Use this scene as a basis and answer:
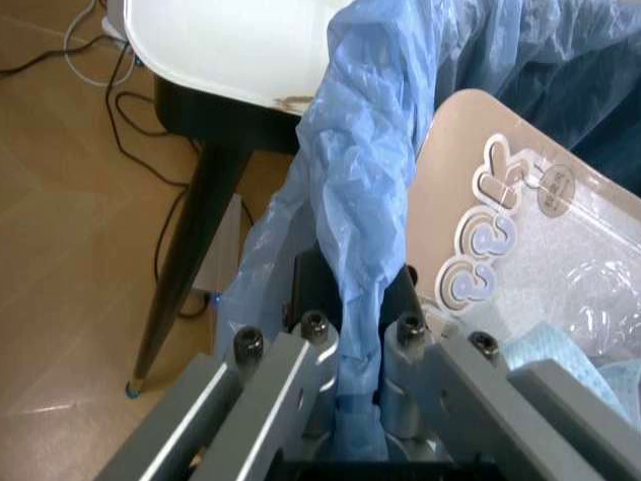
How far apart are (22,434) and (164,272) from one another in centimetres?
47.4

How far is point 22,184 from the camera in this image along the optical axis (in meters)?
0.762

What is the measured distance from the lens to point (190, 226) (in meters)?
0.384

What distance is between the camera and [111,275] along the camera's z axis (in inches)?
31.05

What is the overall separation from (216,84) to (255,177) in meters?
0.931

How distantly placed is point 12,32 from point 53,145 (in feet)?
0.907

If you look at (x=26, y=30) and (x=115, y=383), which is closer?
(x=115, y=383)

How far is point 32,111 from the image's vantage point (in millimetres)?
828

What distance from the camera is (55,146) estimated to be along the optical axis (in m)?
0.825

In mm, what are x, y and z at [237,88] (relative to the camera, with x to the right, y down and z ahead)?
(-46, -63, 181)

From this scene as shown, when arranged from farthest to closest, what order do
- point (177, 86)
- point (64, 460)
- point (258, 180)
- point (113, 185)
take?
point (258, 180)
point (113, 185)
point (64, 460)
point (177, 86)

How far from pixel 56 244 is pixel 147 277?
0.203 meters

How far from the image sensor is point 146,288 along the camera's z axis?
818 millimetres

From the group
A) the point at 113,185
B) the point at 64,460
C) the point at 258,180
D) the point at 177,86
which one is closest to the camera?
the point at 177,86

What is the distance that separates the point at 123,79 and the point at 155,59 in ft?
3.305

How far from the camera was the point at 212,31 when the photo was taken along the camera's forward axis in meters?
0.181

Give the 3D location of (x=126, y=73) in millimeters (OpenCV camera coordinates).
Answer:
(-595, -383, 994)

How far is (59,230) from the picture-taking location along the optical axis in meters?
0.767

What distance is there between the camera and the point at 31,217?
2.457 ft

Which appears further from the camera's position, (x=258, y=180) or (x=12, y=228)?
(x=258, y=180)

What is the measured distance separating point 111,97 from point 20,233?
1.232 feet

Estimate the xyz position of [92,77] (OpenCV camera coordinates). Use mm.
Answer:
(-659, -353, 936)

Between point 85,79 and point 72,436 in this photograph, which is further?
point 85,79
